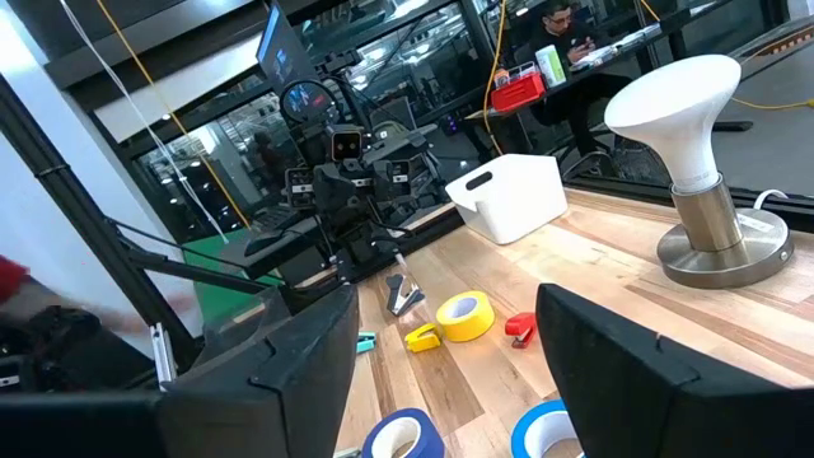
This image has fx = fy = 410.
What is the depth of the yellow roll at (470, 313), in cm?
44.9
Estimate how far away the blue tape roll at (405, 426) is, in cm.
33.8
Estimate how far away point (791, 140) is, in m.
2.16
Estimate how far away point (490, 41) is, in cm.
358.8
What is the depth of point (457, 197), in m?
0.73
